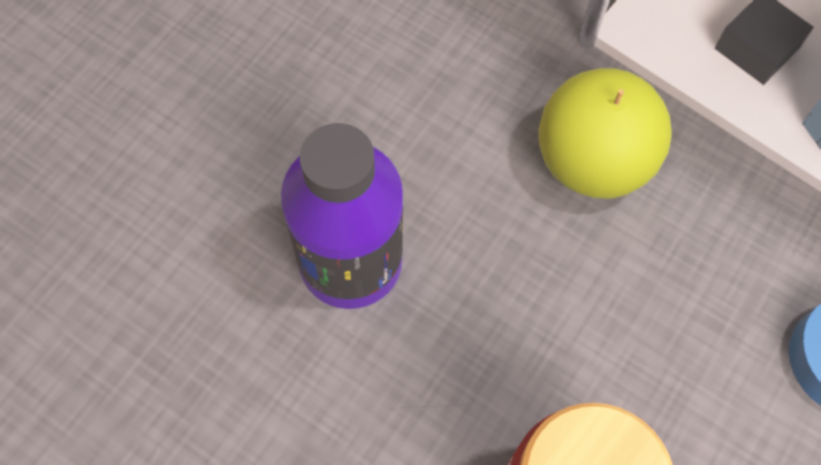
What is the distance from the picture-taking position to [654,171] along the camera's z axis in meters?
0.471

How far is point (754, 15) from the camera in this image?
0.516 m

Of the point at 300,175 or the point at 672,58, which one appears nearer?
the point at 300,175

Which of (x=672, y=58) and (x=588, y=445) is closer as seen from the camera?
(x=588, y=445)

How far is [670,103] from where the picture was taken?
1.729ft

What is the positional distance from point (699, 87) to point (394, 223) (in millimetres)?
212

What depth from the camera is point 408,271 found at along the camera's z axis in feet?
1.595

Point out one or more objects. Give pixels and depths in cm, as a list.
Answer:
- block [763, 38]: 51.0 cm

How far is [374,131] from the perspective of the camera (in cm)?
51.8

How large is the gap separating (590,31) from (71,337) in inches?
12.52

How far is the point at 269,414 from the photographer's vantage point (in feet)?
1.498

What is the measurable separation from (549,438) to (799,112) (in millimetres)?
264

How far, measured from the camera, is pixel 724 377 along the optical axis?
466 mm

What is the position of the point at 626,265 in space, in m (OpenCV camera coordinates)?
(0.111, 0.017, 0.489)

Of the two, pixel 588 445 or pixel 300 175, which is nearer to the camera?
pixel 588 445

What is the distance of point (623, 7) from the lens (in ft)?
1.778

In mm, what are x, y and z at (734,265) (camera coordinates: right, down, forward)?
(167, 17, 489)

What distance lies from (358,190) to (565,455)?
0.131m
